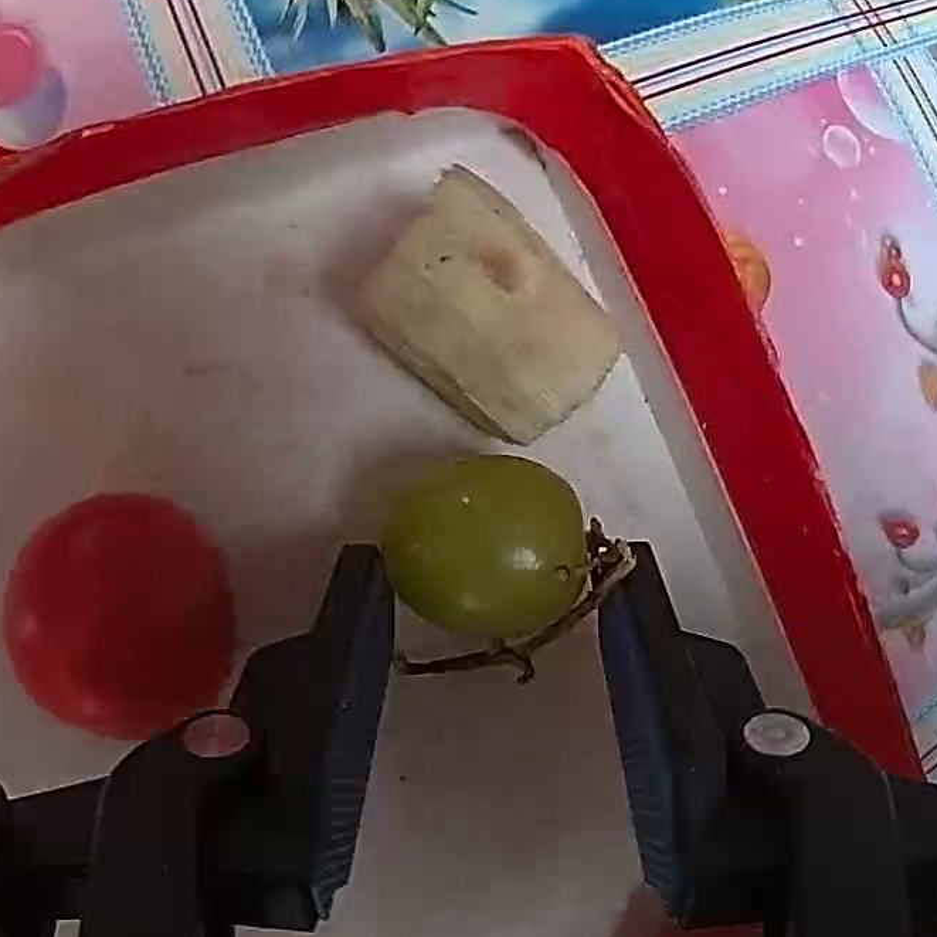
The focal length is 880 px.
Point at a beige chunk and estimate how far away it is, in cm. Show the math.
Position in the image: (477, 305)
Edges: (402, 236), (587, 397)
Apparent size = √((587 - 402)² + (397 - 236)²) = 245 px
Actual size ≈ 3.5 cm
Distance from the camera = focal length · actual size / apparent size = 880 · 3.5 / 245 = 12.6 cm
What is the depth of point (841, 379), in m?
0.163
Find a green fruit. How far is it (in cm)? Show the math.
Position in the image: (484, 549)
Edges: (382, 547), (586, 547)
Apparent size = 586 - 382 = 204 px
Actual size ≈ 2.7 cm
Distance from the camera = focal length · actual size / apparent size = 880 · 2.7 / 204 = 11.6 cm
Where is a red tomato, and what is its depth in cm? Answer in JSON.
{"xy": [114, 606], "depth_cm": 9.6}
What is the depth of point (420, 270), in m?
0.119
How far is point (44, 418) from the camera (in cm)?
12.4
